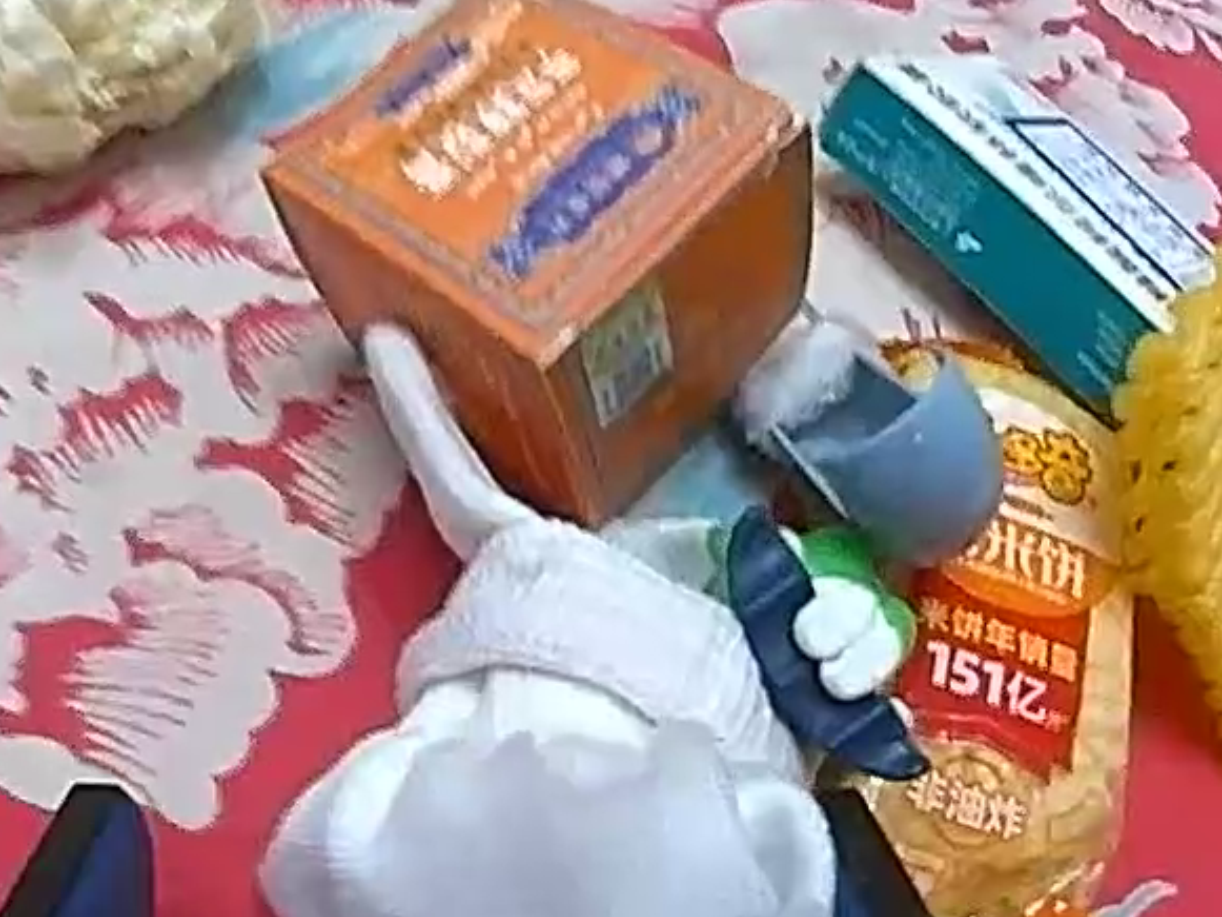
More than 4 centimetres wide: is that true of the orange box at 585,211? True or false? true
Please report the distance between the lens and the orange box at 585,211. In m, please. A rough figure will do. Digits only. 0.14
